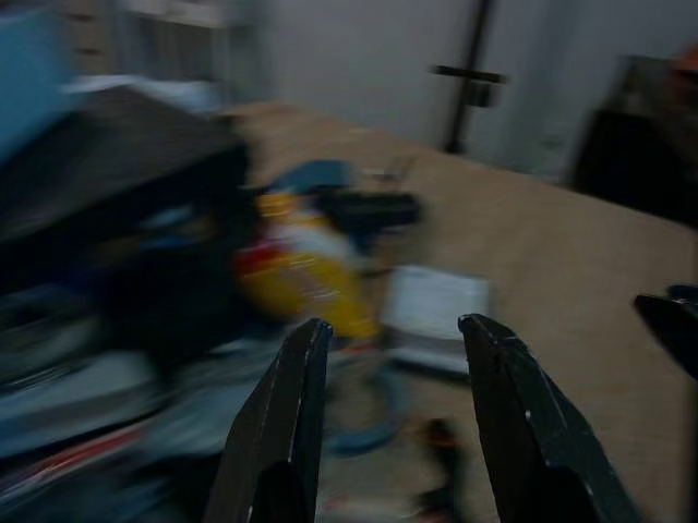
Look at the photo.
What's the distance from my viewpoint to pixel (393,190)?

Maybe 53.8cm.

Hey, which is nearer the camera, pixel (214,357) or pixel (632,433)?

Pretty sure it's pixel (214,357).

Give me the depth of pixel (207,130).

Pixel (207,130) sits about 25.3cm away.

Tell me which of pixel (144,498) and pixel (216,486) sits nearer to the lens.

That would be pixel (216,486).

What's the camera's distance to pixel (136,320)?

Approximately 23.8cm.

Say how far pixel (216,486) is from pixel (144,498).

Estimated: 17.3cm.

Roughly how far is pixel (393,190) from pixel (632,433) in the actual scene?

That's roughly 34.5cm.

